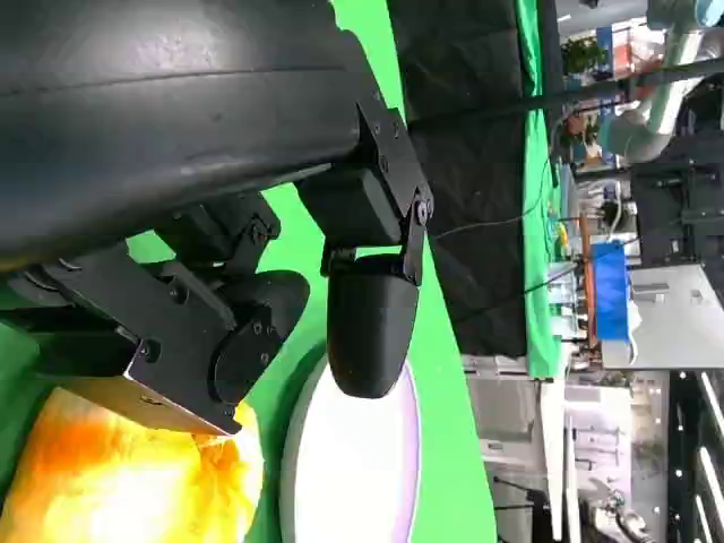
The camera depth at pixel (505,60) is 79.7 centimeters.
The depth of the plate at (296,451) is 24.5 centimeters.
The distance between the lens and pixel (292,419) is 26.3 centimeters.
The z-distance from the camera to pixel (458,503) is 57.7 centimeters.
Of pixel (20,419) and pixel (496,427), the one nearer the lens is pixel (20,419).
In this image, the depth of pixel (605,295) is roughly 106.6 centimeters.
The camera sees pixel (459,25) at a depth of 79.3 centimeters.
